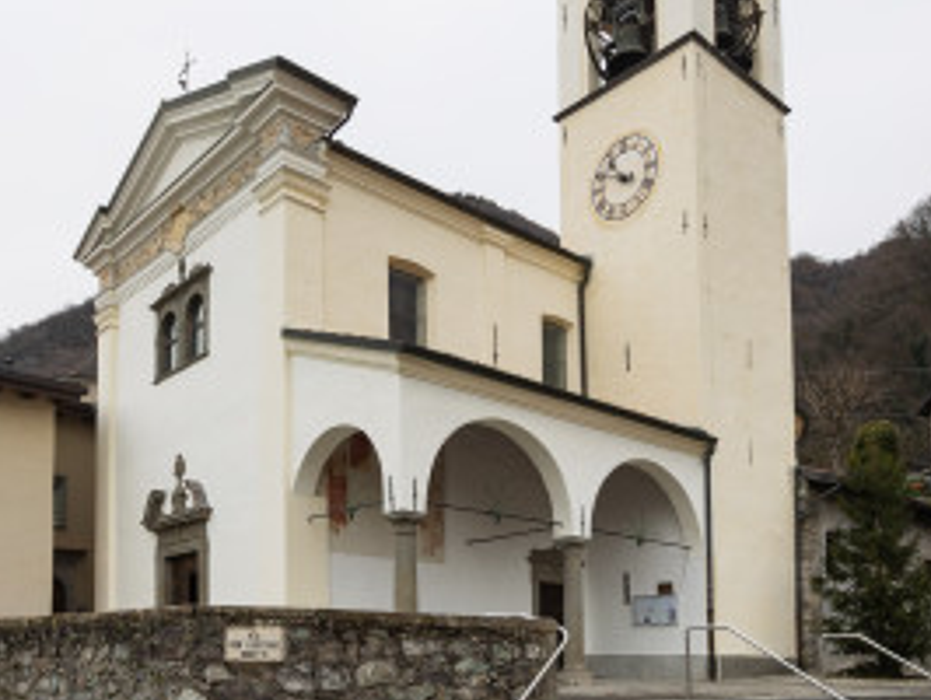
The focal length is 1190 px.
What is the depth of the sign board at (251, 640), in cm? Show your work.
Opposite edges: (222, 644), (287, 644)
True span ≈ 33.6 cm
Span in the image = 287 - 222 = 65 px
Distance = focal length · true span / span in the image = 1190 · 33.6 / 65 = 615.1 cm
